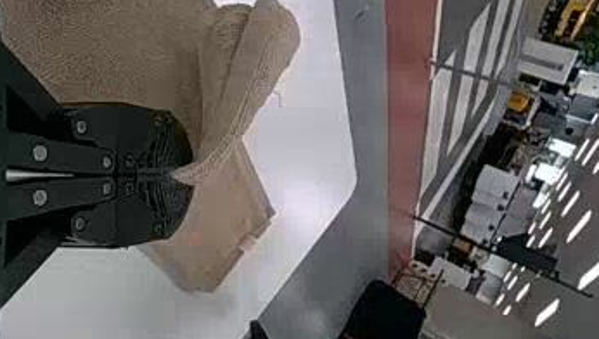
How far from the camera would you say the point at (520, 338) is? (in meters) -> That's 5.29 meters.
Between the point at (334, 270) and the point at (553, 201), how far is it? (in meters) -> Estimated: 8.73 meters.
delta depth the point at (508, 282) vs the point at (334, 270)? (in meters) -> The point at (508, 282) is farther by 4.73 meters.
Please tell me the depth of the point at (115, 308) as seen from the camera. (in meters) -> The depth is 0.45 meters.
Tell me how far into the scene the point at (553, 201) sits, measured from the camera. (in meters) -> About 9.50 meters from the camera.
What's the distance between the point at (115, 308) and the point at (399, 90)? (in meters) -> roughly 2.98 meters
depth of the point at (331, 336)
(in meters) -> The point at (331, 336) sits about 4.43 meters away.
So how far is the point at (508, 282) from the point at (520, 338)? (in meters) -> I get 3.37 meters.
